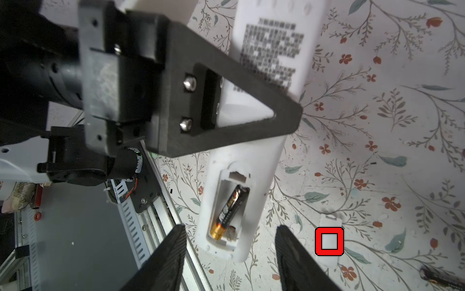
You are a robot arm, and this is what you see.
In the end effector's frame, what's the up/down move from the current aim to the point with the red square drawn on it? 115 mm down
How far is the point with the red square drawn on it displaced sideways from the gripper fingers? 129 mm to the right
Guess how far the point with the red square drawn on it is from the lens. Approx. 210 mm
